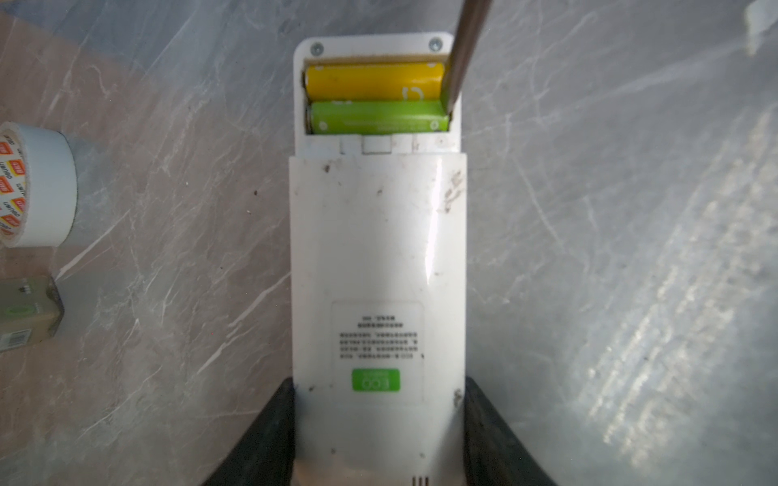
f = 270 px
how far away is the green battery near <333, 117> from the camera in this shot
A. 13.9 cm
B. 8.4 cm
B. 8.4 cm
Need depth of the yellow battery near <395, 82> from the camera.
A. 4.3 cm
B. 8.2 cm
B. 8.2 cm
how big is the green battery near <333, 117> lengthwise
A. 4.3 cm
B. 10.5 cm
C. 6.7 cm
A. 4.3 cm
